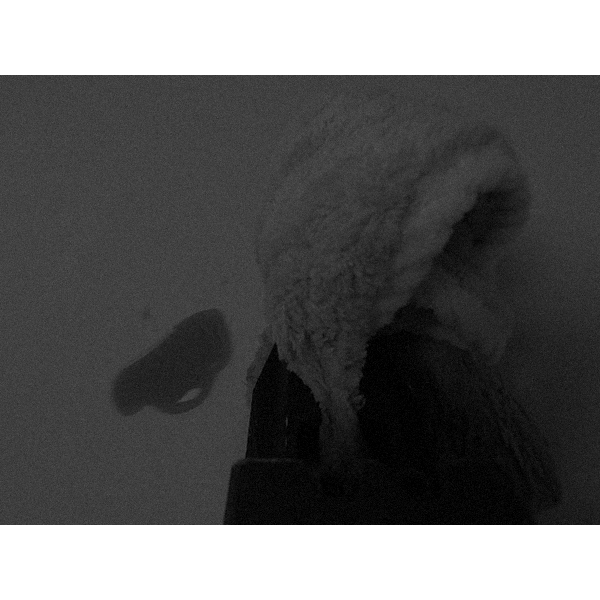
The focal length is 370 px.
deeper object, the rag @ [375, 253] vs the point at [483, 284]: the point at [483, 284]
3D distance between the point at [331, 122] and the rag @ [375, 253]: 3 cm
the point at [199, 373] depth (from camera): 14 cm
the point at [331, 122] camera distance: 8 cm
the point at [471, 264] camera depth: 10 cm
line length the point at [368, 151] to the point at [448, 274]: 4 cm
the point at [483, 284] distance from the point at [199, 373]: 10 cm
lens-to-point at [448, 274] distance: 9 cm
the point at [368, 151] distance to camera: 8 cm
